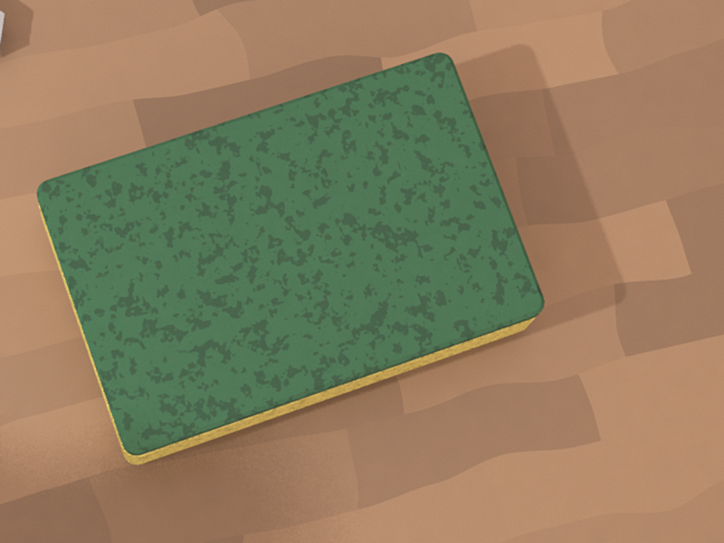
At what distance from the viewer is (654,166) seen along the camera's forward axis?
0.587m

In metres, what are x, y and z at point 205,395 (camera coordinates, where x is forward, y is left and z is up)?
(0.537, 0.038, -0.030)

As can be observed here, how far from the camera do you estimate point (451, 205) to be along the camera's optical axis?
55.3cm

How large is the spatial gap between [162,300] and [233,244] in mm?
22

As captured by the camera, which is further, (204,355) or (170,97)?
(170,97)

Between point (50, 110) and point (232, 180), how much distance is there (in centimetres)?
5.8

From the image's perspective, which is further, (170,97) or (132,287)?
(170,97)

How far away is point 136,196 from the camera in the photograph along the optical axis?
546 millimetres

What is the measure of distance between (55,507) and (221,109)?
4.39 inches

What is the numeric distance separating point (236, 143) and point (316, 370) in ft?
0.198

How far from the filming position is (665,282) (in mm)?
580

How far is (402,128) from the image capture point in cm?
55.6

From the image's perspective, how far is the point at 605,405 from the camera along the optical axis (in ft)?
1.878

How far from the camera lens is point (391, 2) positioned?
589 millimetres

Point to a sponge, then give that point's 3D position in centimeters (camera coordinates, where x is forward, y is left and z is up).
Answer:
[289,256], at (54.6, 1.8, 0.4)

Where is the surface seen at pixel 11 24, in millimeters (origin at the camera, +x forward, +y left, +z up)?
(578, 92, 64)

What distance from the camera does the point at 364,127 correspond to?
555 mm
